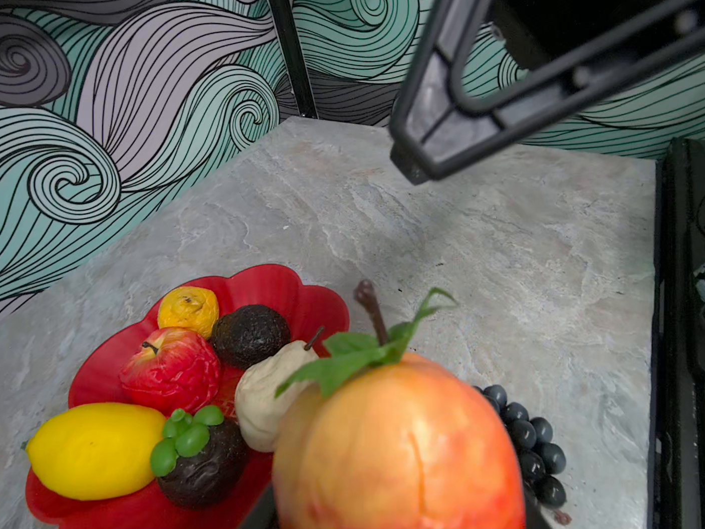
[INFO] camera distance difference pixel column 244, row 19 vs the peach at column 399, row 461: 0.64m
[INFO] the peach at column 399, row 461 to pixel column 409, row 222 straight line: 0.43m
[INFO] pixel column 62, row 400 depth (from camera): 0.38m
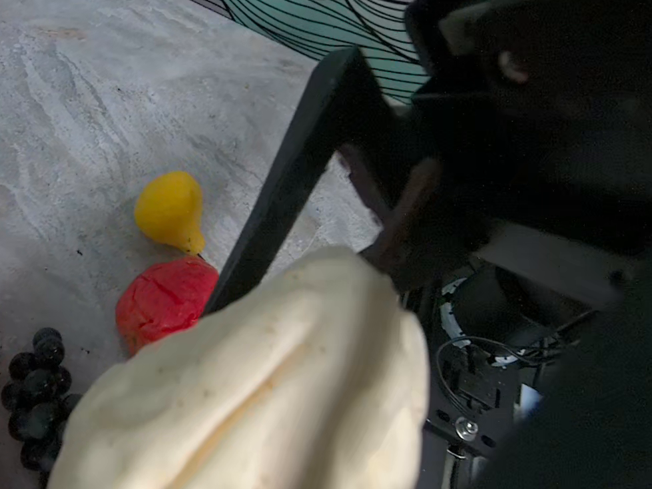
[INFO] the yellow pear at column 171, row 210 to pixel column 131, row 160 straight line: 0.10m
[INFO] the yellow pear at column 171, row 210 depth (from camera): 0.31m
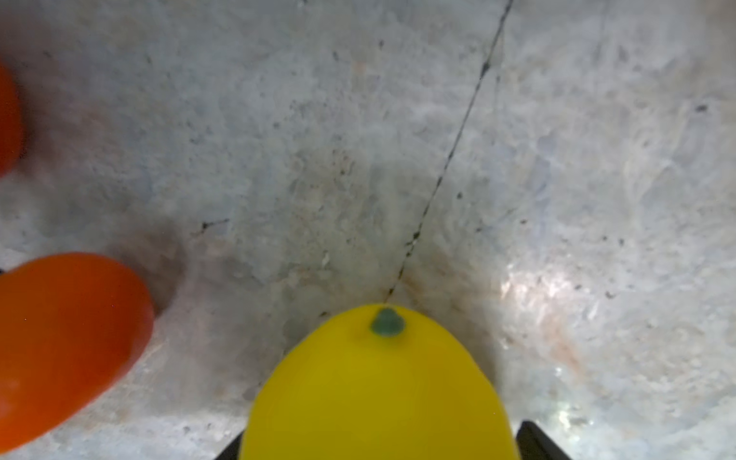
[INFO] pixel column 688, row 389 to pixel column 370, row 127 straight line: 0.12m
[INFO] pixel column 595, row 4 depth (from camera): 0.07m
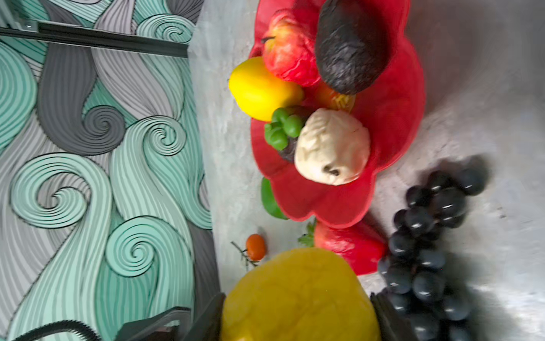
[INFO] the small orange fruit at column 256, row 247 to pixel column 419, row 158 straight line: 0.32m
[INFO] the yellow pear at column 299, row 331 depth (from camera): 0.07m
